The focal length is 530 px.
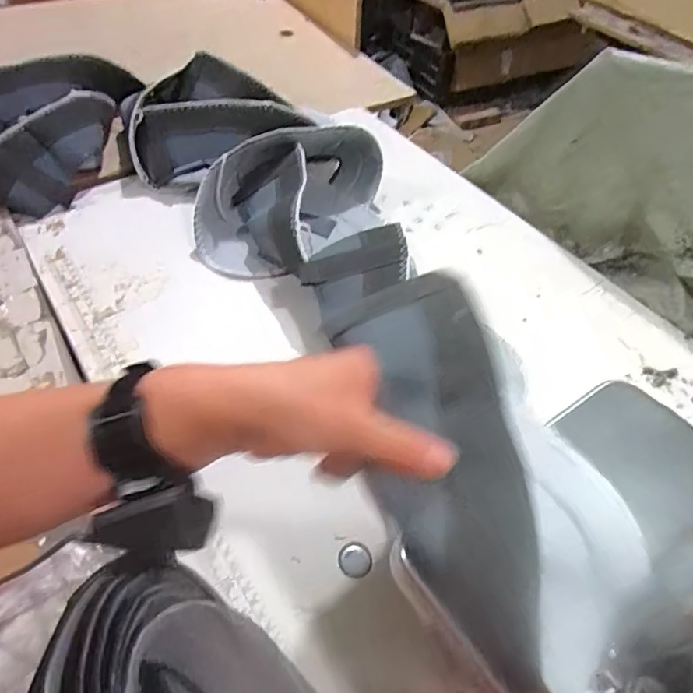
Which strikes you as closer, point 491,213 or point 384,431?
point 384,431

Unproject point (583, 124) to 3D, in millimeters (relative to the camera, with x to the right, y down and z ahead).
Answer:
(267, -252, 607)

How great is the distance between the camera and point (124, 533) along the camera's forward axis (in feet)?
0.961

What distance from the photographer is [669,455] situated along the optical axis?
0.351 metres

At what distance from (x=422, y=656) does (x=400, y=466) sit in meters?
0.165

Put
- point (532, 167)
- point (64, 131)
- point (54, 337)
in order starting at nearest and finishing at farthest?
point (54, 337)
point (64, 131)
point (532, 167)

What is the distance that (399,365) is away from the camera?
31.5cm

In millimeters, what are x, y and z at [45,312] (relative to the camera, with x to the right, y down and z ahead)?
(-307, -35, 527)

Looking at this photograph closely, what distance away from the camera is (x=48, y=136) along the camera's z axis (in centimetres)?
61.0

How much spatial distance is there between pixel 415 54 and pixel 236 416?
233.1cm

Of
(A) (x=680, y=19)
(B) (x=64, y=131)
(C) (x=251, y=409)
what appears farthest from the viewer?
(A) (x=680, y=19)

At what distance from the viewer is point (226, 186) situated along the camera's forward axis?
60.9 cm

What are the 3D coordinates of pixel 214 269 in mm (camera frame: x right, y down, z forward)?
(-148, -87, 582)

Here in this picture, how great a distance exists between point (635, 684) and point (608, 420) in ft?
0.526

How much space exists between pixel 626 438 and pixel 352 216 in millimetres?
394

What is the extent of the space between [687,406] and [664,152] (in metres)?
0.265

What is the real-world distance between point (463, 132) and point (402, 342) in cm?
213.4

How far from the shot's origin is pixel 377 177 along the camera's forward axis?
2.115ft

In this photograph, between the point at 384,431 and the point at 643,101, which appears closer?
the point at 384,431

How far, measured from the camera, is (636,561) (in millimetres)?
297

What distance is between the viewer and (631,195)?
2.014 ft

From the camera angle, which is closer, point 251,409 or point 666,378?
point 251,409

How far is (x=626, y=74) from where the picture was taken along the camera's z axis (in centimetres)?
55.6
